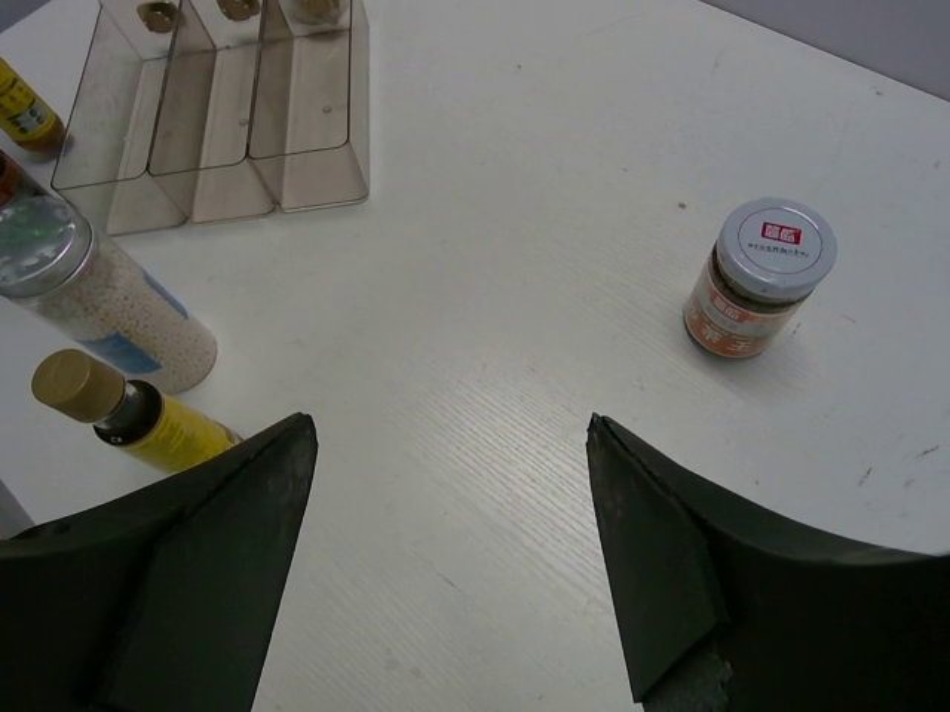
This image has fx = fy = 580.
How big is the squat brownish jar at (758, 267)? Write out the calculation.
Actual span ≈ 10.5 cm
Endpoints: (696, 343), (808, 208)
Apparent span = √((808 - 696)² + (343 - 208)²) = 175 px
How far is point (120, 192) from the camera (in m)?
0.446
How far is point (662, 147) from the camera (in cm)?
47.5
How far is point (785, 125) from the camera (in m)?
0.473
